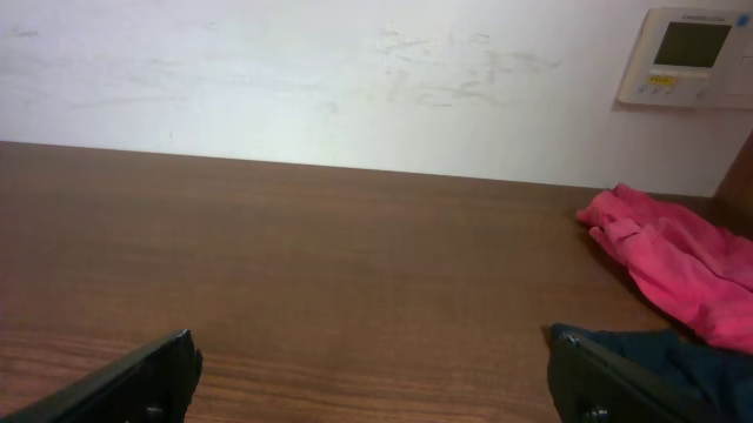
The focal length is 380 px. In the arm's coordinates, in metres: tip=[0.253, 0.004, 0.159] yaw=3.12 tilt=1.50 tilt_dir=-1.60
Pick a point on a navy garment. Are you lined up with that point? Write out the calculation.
Navy garment: pixel (712, 370)
Going straight down, the gripper lands: below the picture
Gap right in the picture ≈ 0.266 m
Gap up in the picture ≈ 0.129 m
Picture right, in the arm's axes = (cos(yaw), sin(yaw)) = (cos(3.12), sin(3.12)) = (-1.000, 0.022)
Picture up, in the arm's axes = (-sin(yaw), cos(yaw)) = (-0.022, -1.000)
Move = gap right · picture right + gap up · picture up = 0.266 · (-1.000, 0.022) + 0.129 · (-0.022, -1.000) = (-0.269, -0.123) m
New position = tip + move = (0.253, 0.004) + (-0.269, -0.123) = (-0.016, -0.119) m
Distance to move = √((-0.269)² + (-0.123)²) = 0.296 m
Lined up (within 0.02 m)? 0.296 ≥ 0.02, so no
